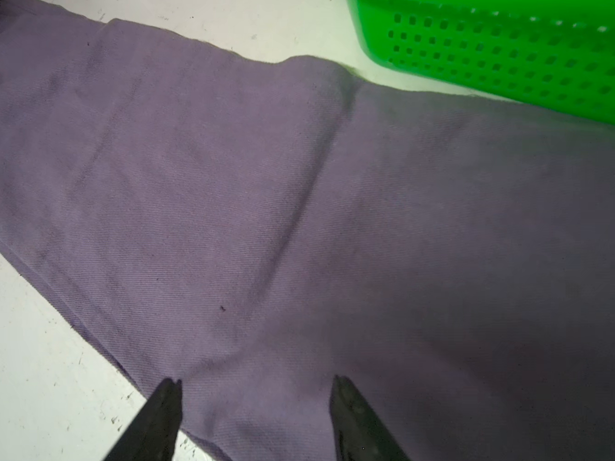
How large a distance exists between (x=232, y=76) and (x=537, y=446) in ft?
0.887

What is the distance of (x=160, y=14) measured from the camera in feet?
0.899

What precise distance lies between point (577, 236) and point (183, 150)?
0.240 meters

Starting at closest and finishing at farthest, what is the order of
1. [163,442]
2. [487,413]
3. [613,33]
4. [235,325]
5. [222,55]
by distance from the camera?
1. [163,442]
2. [613,33]
3. [487,413]
4. [235,325]
5. [222,55]

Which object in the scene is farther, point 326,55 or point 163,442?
point 326,55

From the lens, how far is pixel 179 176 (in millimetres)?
221

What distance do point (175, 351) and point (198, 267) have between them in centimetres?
5.3

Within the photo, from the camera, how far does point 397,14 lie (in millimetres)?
167

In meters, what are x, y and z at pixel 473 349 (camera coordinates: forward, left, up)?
(0.172, -0.080, -0.054)

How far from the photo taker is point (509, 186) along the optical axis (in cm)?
19.1

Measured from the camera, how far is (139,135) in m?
0.237

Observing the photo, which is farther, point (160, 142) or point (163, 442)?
point (160, 142)

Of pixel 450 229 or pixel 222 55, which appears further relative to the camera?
pixel 222 55

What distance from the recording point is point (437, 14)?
0.514 ft

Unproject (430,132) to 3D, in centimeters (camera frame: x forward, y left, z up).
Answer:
(20.4, -7.3, 5.6)

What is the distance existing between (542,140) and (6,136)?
1.448 ft

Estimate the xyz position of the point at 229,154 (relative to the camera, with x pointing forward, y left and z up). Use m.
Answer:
(0.219, 0.058, 0.053)

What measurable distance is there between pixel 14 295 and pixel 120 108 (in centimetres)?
17.5

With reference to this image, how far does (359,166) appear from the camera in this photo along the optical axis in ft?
0.667

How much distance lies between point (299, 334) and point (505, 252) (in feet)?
0.382

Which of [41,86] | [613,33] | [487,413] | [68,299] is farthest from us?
[41,86]

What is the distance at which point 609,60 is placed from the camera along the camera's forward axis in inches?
5.83

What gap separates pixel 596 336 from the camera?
167 mm
